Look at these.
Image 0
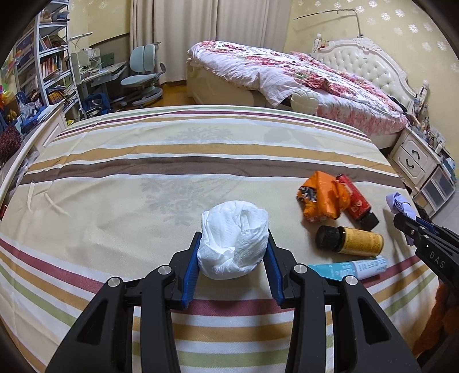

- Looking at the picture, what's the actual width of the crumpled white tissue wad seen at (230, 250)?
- approximately 3.8cm
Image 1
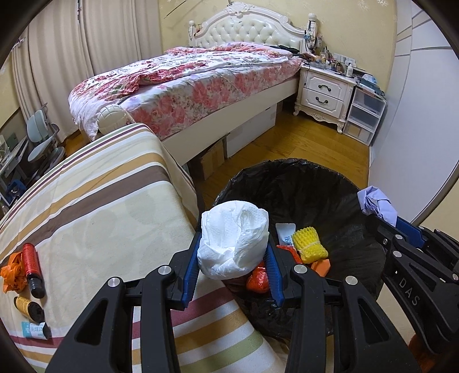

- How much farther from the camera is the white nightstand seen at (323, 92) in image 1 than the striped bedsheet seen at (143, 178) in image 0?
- 108.2cm
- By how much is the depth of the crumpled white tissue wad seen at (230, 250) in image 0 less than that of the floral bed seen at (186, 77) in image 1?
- 48.7cm
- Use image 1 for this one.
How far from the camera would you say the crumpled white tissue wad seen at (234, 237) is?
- approximately 9.4cm
